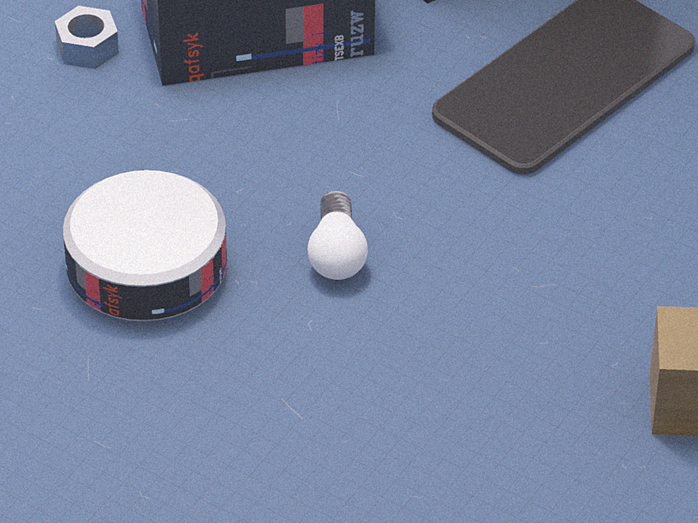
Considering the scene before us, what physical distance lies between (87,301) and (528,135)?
267 millimetres

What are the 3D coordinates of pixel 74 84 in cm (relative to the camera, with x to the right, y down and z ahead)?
(-15.5, -10.0, 167.1)

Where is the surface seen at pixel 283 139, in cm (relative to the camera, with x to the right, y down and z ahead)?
(-3.6, -6.8, 164.1)

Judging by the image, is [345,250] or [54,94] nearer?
[345,250]

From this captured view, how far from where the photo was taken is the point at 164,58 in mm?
1656

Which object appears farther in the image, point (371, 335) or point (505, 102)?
point (505, 102)

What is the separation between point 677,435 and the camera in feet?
4.887

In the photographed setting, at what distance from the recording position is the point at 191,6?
1.633m

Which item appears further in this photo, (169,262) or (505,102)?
(505,102)

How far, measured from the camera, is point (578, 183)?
161.7 centimetres

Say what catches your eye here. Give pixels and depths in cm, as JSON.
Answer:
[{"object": "can", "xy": [145, 245], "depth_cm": 153.3}, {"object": "nut", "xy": [86, 27], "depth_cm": 169.5}]

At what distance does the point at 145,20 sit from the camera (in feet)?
5.602

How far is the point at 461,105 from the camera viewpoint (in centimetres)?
164.8

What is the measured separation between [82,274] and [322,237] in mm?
126

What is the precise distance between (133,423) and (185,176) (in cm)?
18.1

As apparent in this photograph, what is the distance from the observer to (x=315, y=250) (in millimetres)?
1548

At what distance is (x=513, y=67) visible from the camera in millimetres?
1671

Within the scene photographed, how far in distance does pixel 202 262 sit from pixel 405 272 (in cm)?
11.3
